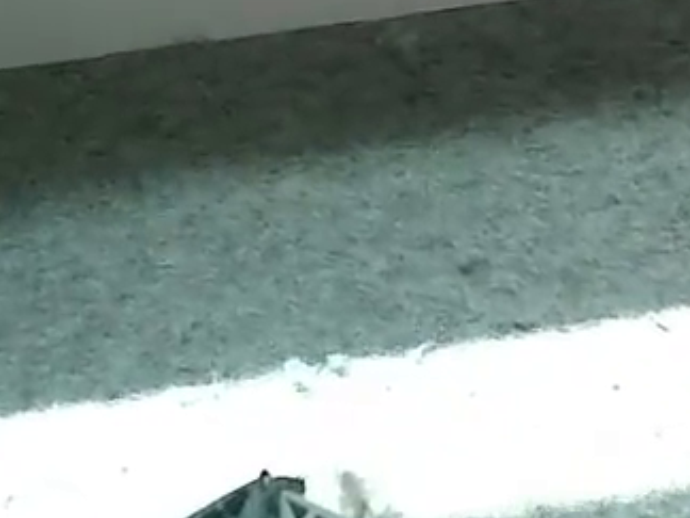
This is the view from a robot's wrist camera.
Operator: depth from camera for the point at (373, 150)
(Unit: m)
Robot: Estimated at 0.371 m.
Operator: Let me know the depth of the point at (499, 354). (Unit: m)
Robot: Roughly 0.287 m.
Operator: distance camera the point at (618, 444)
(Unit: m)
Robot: Roughly 0.261 m.
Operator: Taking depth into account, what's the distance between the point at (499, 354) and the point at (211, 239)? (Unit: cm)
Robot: My estimate is 10.8 cm.
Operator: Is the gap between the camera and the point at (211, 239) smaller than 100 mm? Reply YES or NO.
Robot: NO
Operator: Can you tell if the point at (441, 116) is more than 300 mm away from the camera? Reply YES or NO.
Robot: YES
